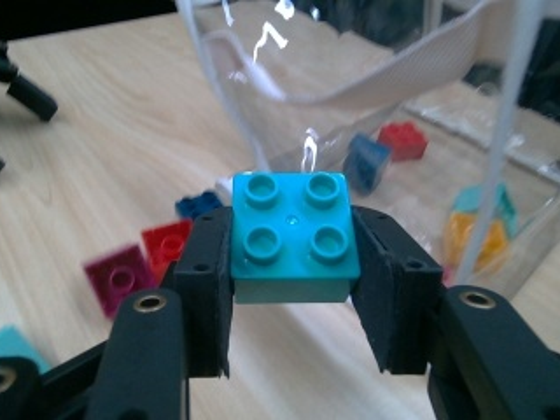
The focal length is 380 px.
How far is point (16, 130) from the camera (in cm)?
33.9
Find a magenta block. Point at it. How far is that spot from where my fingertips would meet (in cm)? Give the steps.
Where the fingertips would meet: pixel (290, 232), depth ≈ 11.2 cm
Magenta block: pixel (119, 275), depth ≈ 21.3 cm
Forward = object depth - fingertip depth = 21.3 - 11.2 = 10.1 cm
Right of the fingertips ≈ -8.8 cm
Down from the fingertips ≈ 3.0 cm
Distance = sqrt(forward^2 + right^2 + down^2) = sqrt(10.1^2 + (-8.8)^2 + 3.0^2) = 13.7 cm
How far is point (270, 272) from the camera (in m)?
0.09
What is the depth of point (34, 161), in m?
0.31
